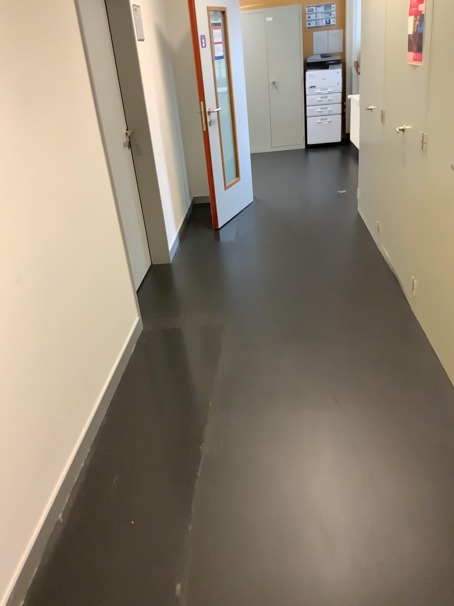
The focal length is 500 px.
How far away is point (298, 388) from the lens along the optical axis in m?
2.40

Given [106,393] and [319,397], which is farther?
[106,393]

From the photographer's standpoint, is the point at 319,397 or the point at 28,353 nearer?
the point at 28,353

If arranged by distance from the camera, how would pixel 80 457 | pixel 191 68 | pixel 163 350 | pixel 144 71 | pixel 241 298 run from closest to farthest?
pixel 80 457 → pixel 163 350 → pixel 241 298 → pixel 144 71 → pixel 191 68

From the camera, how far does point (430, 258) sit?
2496 mm

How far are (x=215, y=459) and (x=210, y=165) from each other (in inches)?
115

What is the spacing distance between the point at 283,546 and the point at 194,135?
3.91 metres

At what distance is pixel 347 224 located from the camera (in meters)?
4.38

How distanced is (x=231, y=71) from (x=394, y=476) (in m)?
3.95

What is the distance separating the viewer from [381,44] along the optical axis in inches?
125

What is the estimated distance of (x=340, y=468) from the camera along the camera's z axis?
1.92 meters

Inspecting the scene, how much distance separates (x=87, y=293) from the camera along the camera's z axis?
2270 millimetres

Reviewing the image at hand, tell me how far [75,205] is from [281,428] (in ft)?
4.30

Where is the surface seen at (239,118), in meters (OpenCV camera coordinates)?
(0.12, -1.70, 4.81)

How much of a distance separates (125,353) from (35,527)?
1181 mm

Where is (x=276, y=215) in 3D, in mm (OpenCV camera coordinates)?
(482, -770, 4781)

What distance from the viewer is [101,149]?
264 centimetres

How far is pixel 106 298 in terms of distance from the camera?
2549 millimetres

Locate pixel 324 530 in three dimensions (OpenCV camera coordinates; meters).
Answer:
(0.33, 0.79, 1.69)

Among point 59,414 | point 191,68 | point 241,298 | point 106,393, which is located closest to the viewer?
point 59,414

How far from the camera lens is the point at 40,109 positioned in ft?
6.15

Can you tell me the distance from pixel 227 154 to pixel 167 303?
1.95 m

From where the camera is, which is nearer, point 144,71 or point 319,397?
point 319,397
